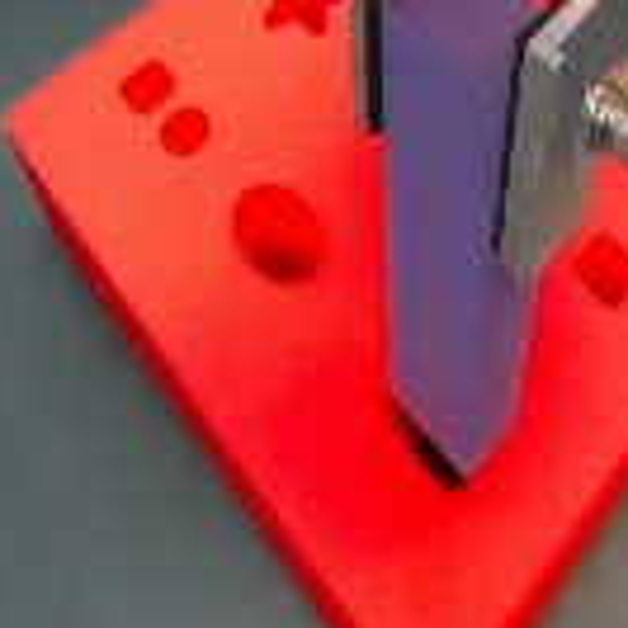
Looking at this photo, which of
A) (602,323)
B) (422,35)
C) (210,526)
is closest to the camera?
(422,35)

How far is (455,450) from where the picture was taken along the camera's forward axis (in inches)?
7.59

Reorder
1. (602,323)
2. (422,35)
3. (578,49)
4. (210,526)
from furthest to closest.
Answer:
(210,526) > (602,323) > (422,35) > (578,49)

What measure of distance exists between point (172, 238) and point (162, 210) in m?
0.010

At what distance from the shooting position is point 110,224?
0.263m

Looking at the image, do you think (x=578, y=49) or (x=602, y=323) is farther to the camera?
(x=602, y=323)

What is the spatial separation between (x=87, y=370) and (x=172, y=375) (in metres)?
0.068

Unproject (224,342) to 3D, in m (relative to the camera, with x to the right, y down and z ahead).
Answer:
(-0.027, 0.007, 0.238)

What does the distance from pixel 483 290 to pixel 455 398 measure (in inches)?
1.44

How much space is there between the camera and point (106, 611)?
25.7 cm

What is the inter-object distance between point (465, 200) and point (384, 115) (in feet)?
0.069

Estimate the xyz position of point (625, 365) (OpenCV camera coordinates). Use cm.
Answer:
(9.6, 1.2, 21.8)

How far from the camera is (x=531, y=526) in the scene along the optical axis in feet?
0.661

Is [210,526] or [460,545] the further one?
[210,526]

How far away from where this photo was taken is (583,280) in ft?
0.819

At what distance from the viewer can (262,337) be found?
23.7cm

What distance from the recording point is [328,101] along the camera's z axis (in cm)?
27.8

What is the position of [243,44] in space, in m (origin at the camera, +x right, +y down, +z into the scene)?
(-0.027, -0.079, 0.295)

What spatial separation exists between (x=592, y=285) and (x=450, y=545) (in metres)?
0.095

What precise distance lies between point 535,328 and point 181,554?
0.133 meters

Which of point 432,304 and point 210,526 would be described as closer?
point 432,304

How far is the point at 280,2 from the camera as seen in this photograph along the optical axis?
31.9 cm

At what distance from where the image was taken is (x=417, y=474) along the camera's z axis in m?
0.212
